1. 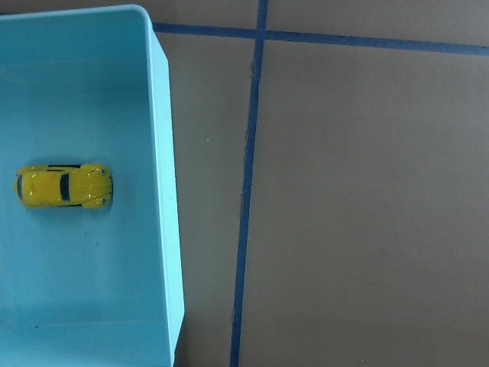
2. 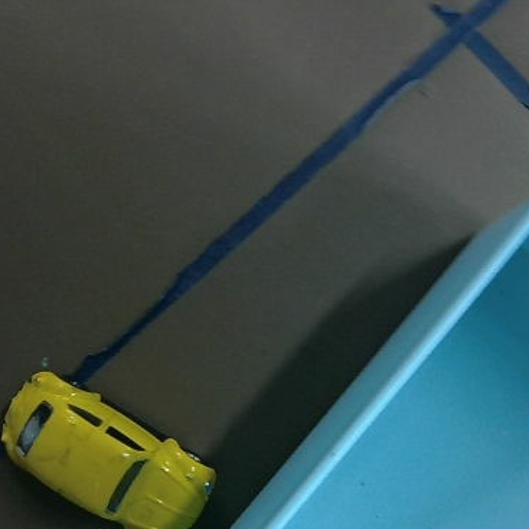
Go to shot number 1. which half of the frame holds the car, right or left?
left
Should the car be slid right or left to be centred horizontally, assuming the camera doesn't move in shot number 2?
right
